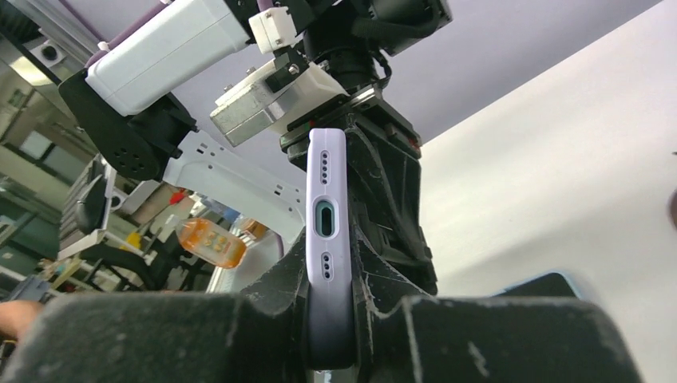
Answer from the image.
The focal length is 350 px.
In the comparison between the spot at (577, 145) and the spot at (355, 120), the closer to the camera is the spot at (355, 120).
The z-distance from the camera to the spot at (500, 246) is 42.9 centimeters.
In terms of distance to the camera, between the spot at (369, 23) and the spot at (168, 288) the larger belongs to the spot at (168, 288).
